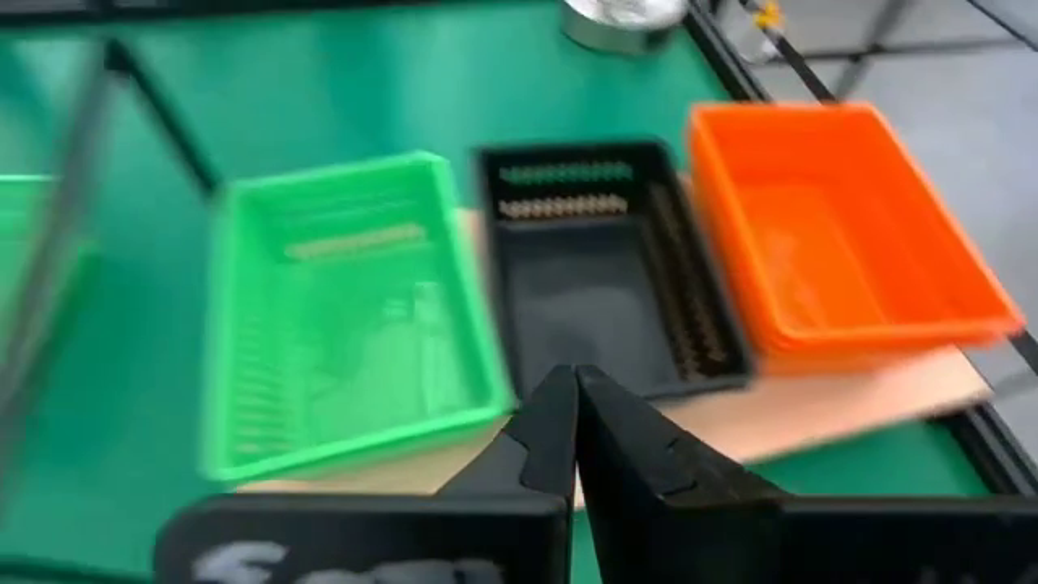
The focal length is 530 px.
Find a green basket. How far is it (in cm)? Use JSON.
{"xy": [359, 367], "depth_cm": 27.5}
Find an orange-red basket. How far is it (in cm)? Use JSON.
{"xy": [866, 286], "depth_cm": 30.2}
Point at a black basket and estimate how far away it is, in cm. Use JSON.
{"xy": [610, 299], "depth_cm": 31.0}
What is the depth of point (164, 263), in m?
0.367
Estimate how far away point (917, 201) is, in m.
0.272
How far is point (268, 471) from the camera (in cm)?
19.9
